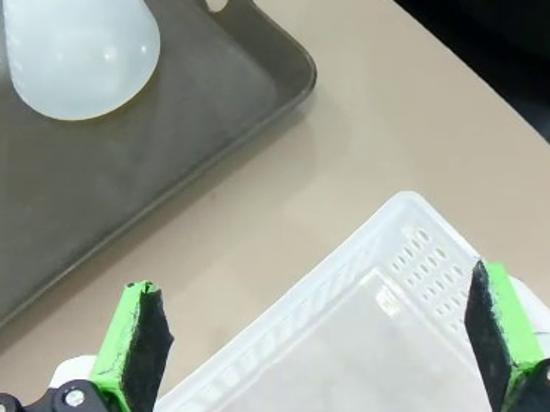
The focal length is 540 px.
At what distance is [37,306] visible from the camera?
296 mm

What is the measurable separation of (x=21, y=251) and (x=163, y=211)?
92 mm

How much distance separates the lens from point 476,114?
35.0cm

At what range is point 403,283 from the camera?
301mm

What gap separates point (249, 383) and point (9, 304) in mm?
148

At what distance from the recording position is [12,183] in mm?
317

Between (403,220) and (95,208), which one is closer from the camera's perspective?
(403,220)

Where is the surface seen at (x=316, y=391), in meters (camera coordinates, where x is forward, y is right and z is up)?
(0.283, 0.022, -0.102)

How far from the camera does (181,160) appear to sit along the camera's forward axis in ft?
1.073

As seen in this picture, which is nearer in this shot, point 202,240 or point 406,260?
point 406,260

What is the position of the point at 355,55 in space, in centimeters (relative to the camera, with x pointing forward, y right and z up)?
(36.4, 5.6, 10.5)

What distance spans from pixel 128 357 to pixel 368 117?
0.272 metres

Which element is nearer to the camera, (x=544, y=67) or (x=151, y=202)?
(x=151, y=202)

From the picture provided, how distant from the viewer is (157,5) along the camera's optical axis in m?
0.371

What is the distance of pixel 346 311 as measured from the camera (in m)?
0.299

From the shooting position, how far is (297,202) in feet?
1.063

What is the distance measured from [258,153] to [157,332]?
0.214 metres

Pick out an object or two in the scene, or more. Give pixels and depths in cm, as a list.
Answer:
- flask (68,8): 25.5 cm
